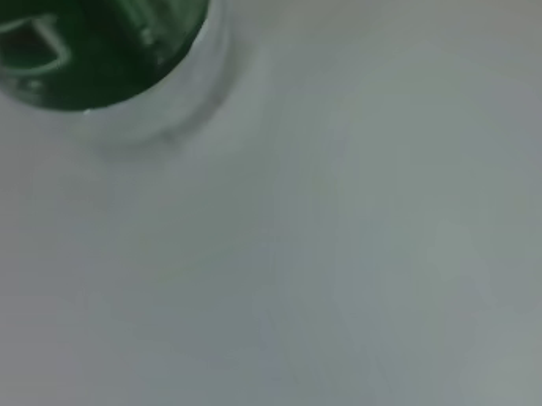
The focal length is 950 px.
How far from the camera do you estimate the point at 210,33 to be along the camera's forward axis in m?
0.233

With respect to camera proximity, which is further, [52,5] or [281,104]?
[281,104]

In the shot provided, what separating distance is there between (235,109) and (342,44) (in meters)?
0.032

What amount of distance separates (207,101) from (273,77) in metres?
0.018

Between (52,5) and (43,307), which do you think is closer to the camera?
(52,5)

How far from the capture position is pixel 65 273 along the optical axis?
0.242 m

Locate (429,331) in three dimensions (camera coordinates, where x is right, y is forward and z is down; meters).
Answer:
(0.037, 0.219, 0.030)

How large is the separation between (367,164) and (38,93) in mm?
77

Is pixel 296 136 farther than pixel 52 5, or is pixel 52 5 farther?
pixel 296 136

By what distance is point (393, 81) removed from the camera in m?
0.242

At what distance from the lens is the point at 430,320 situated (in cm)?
22.0

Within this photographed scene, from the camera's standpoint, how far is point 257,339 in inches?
8.93

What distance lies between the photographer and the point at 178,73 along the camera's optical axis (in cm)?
22.6

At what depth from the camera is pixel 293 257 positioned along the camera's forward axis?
23.2cm

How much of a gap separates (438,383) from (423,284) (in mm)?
24

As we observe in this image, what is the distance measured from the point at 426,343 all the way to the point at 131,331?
7.1 cm

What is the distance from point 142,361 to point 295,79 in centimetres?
8.0

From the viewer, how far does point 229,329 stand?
22.9 centimetres

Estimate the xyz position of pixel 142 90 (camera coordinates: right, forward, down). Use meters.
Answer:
(-0.028, 0.221, -0.025)

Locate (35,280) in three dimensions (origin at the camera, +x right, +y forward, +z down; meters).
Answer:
(-0.058, 0.243, 0.020)

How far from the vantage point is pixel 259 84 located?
0.249 m
